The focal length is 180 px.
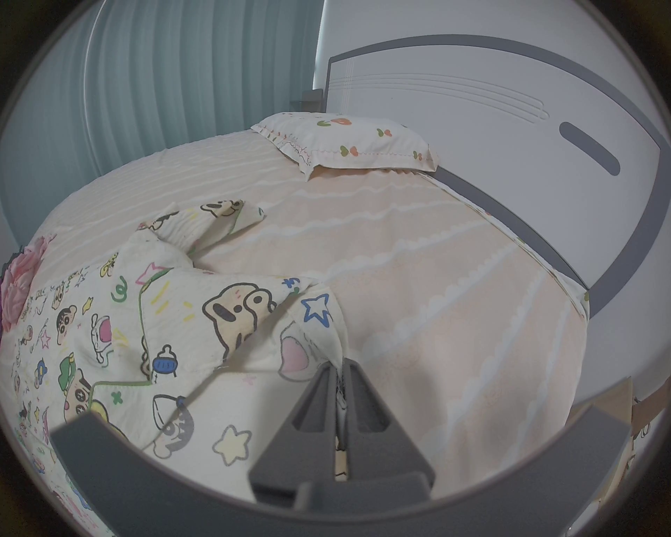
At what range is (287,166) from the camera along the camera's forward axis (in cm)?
35.1

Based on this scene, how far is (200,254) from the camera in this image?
6.34 inches

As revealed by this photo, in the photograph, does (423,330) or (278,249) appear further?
(278,249)

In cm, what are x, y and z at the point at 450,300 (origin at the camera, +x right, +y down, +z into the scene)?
(11.7, 3.2, 16.4)

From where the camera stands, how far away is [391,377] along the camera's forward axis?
0.361 ft

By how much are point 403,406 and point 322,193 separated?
0.285 meters

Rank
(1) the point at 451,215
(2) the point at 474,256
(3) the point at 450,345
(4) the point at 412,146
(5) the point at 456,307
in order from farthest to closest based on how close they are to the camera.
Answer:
(4) the point at 412,146 > (1) the point at 451,215 > (2) the point at 474,256 > (5) the point at 456,307 > (3) the point at 450,345

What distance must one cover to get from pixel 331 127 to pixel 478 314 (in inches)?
16.41

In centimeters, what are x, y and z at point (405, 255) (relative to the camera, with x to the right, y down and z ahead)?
(8.1, -1.6, 20.0)

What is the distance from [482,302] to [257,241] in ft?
0.843

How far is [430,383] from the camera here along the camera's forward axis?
0.355ft

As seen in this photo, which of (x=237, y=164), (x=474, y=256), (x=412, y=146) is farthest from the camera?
(x=412, y=146)

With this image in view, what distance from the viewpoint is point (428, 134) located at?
432 millimetres

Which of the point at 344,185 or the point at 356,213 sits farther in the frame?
the point at 344,185

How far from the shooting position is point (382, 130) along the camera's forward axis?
36.5 cm

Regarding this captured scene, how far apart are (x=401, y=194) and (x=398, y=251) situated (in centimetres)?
17.5

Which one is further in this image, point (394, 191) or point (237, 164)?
point (237, 164)

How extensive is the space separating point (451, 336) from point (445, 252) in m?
0.122

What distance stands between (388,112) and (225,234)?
0.711 metres

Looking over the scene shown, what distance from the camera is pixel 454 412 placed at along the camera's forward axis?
9.4 centimetres

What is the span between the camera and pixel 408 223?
0.250 meters

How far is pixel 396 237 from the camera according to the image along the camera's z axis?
0.721 ft

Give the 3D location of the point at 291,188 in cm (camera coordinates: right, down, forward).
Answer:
(-7.1, -13.2, 27.9)
